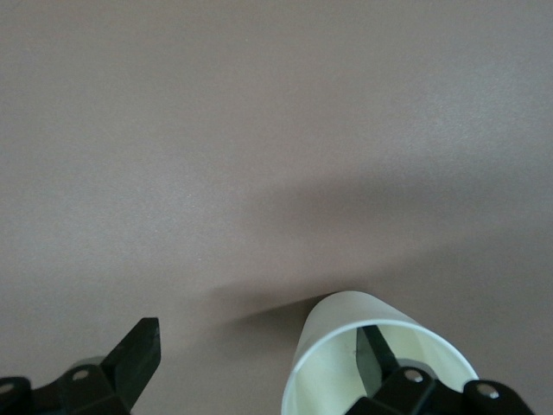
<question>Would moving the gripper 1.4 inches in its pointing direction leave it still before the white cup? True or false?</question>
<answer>false</answer>
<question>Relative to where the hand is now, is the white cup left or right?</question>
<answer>right</answer>
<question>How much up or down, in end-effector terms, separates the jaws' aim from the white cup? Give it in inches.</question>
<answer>down by 1.5 inches</answer>
